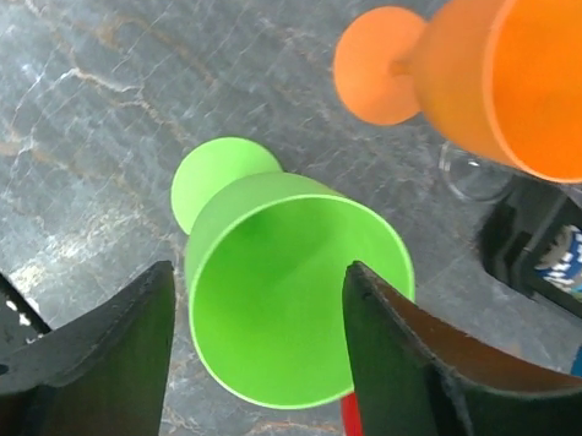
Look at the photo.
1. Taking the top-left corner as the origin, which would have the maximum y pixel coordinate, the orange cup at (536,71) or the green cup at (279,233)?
The green cup.
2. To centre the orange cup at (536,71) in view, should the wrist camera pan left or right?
Right.
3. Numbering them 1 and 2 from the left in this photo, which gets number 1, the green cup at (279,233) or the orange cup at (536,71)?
The green cup.
